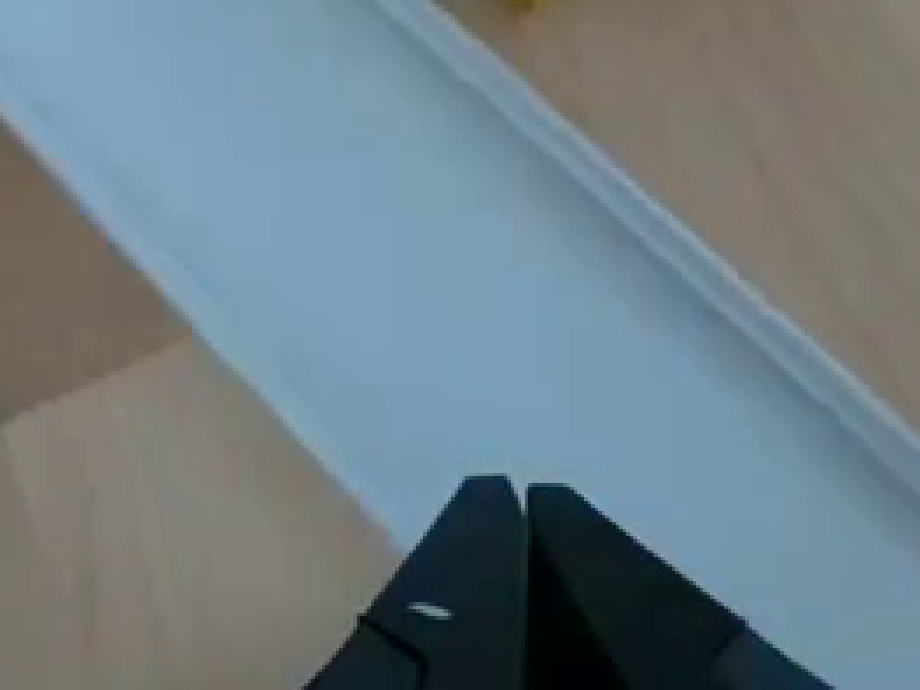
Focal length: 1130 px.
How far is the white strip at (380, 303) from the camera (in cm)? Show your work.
Real size ≈ 5.3 cm
Edges: (280, 415), (551, 113)
Apparent size = √((551 − 280)² + (415 − 113)²) = 406 px
Distance = focal length × real size ÷ apparent size = 1130 × 5.3 ÷ 406 = 14.8 cm
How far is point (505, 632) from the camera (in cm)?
7.4
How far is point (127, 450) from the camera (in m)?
0.145
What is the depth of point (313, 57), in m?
0.157
